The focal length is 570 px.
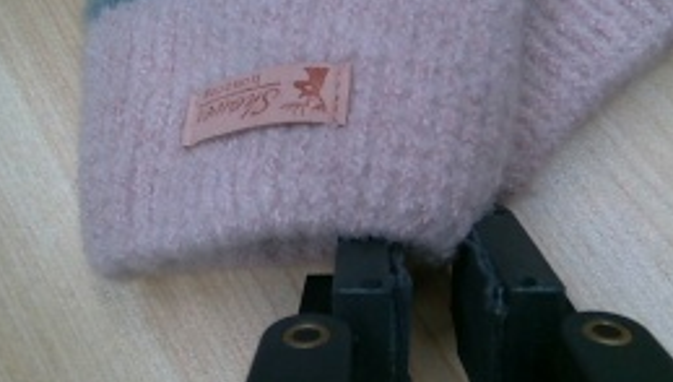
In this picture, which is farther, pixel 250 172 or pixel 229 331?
pixel 229 331

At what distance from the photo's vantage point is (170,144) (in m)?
0.087

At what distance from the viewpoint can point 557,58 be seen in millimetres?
117

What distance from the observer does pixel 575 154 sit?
4.58 inches

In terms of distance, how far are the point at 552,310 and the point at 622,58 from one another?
71 mm

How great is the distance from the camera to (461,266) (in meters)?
0.083

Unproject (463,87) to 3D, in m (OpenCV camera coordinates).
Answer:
(0.023, -0.018, 0.100)

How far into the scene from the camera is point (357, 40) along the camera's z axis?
0.102 m

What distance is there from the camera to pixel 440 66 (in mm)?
101

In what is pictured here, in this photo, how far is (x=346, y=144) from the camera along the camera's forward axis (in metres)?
0.080

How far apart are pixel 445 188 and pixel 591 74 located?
0.185 feet

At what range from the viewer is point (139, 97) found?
0.298 feet

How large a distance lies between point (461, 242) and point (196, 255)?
0.047 m

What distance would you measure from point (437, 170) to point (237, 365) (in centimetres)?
5.8

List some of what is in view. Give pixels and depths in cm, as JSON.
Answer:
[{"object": "pink cuff", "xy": [302, 152], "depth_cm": 8.1}, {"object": "little salmon-coloured label", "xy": [268, 102], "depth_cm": 9.0}]

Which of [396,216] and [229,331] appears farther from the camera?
[229,331]

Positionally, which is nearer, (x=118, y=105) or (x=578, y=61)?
(x=118, y=105)

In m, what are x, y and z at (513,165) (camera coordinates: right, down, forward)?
(0.036, -0.005, 0.114)
